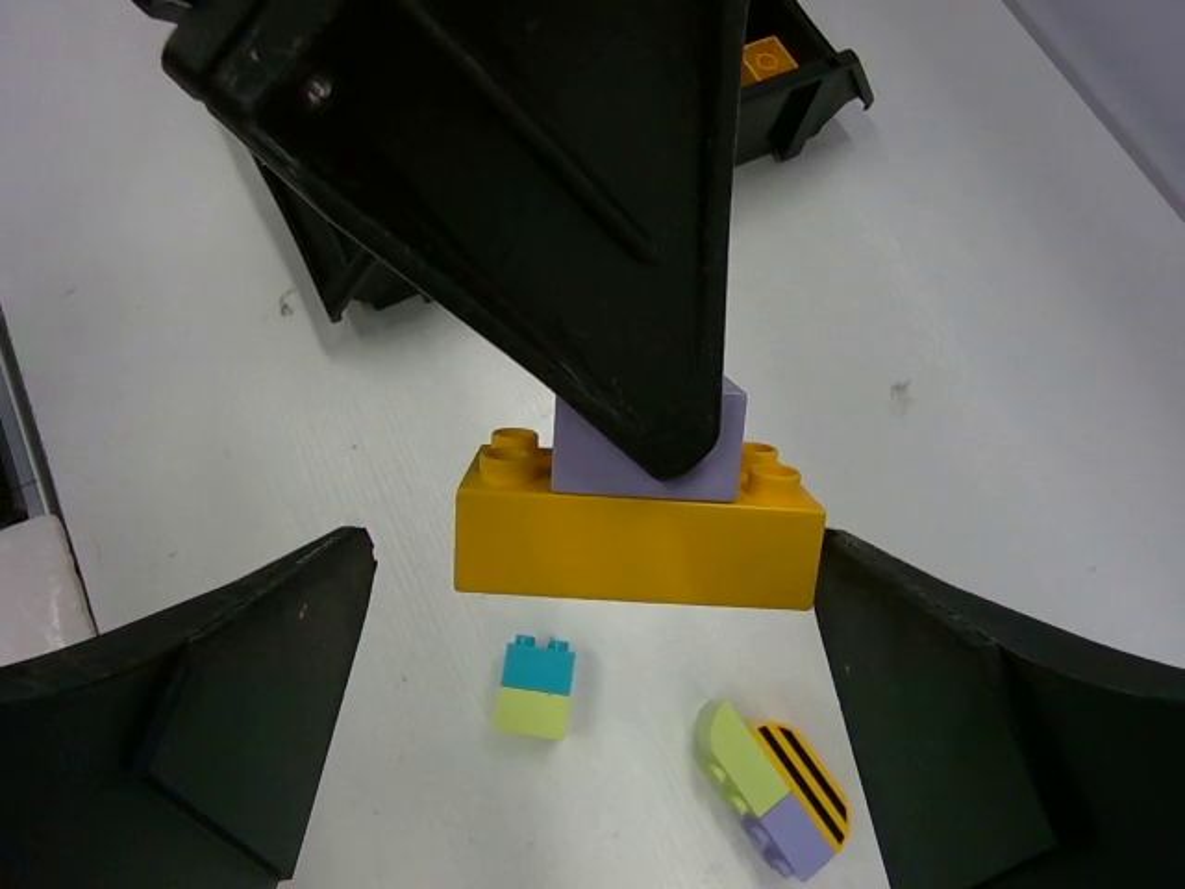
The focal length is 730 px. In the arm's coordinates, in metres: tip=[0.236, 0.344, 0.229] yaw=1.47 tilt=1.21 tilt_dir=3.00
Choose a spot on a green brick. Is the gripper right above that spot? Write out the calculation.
Green brick: pixel (537, 713)
Spot straight below the gripper: (586, 543)
Gap right in the image ≈ -0.003 m
Gap up in the image ≈ -0.034 m
Image right, in the arm's axes = (cos(yaw), sin(yaw)) = (cos(1.47), sin(1.47)) = (0.101, 0.995)
Image up, in the arm's axes = (-sin(yaw), cos(yaw)) = (-0.995, 0.101)
Move = gap right * image right + gap up * image up = -0.003 * (0.101, 0.995) + (-0.034) * (-0.995, 0.101) = (0.034, -0.006) m
Goal = tip + move = (0.236, 0.344) + (0.034, -0.006) = (0.270, 0.338) m
Length of the move = sqrt(0.034^2 + (-0.006)^2) = 0.035 m
Lined up (within 0.02 m)? 0.035 >= 0.02, so no
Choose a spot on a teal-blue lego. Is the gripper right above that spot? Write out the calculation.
Teal-blue lego: pixel (532, 667)
Spot straight below the gripper: (586, 543)
Gap right in the image ≈ -0.006 m
Gap up in the image ≈ -0.015 m
Image right, in the arm's axes = (cos(yaw), sin(yaw)) = (cos(1.47), sin(1.47)) = (0.101, 0.995)
Image up, in the arm's axes = (-sin(yaw), cos(yaw)) = (-0.995, 0.101)
Move = gap right * image right + gap up * image up = -0.006 * (0.101, 0.995) + (-0.015) * (-0.995, 0.101) = (0.014, -0.007) m
Goal = tip + move = (0.236, 0.344) + (0.014, -0.007) = (0.250, 0.337) m
Length of the move = sqrt(0.014^2 + (-0.007)^2) = 0.016 m
Lined up (within 0.02 m)? 0.016 < 0.02, so yes
